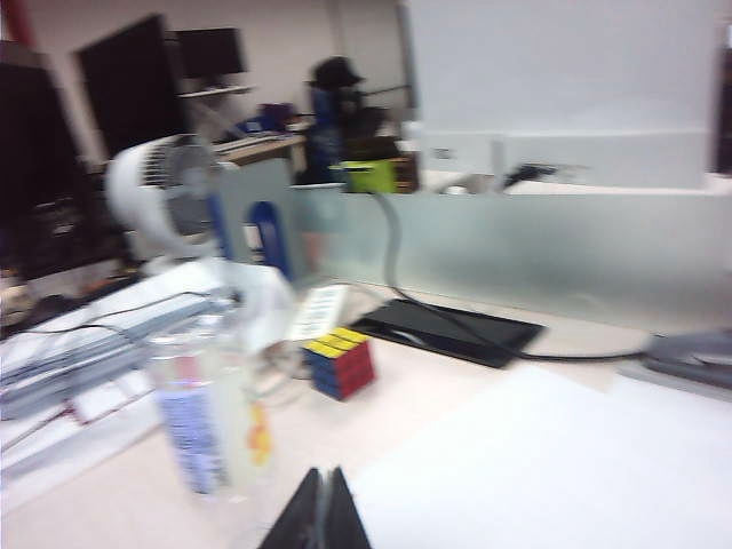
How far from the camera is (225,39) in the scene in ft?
13.129

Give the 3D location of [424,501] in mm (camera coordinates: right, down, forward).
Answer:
(44, 190, 435)

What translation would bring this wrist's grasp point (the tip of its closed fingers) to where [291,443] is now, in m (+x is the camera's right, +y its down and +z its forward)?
(-0.076, 0.139, 0.444)

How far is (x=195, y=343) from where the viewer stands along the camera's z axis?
1.063 feet

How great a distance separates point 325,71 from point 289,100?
7.984 feet

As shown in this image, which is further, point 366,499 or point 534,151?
point 534,151

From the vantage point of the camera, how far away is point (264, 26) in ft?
14.578

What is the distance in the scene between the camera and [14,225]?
1.066m

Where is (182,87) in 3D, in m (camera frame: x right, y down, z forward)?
(-0.505, -0.492, 1.388)

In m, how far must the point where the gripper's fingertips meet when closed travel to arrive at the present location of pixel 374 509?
0.376

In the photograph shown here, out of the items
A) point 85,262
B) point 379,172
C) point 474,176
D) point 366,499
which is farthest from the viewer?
point 85,262

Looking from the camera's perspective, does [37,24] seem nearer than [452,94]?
No

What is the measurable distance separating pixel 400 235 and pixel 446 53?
33.3cm

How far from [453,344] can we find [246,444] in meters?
0.364

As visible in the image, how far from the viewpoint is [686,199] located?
21.27 inches

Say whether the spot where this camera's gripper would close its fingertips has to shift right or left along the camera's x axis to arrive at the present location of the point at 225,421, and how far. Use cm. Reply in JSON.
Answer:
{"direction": "left", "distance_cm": 8.4}

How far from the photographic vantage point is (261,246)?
3.102ft

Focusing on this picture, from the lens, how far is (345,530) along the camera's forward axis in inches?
3.14

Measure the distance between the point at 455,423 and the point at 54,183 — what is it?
3.794 ft

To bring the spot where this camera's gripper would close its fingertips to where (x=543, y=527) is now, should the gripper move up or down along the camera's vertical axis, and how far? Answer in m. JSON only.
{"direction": "down", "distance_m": 0.153}

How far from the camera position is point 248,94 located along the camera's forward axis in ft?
14.197

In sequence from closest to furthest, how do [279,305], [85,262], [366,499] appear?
1. [366,499]
2. [279,305]
3. [85,262]

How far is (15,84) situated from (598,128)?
3.833 ft

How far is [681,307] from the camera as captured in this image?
586 mm

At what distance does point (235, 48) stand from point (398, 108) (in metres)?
1.928

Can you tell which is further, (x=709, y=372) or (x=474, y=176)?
(x=474, y=176)

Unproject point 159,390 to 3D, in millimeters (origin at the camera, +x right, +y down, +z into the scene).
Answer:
(-132, 73, 324)
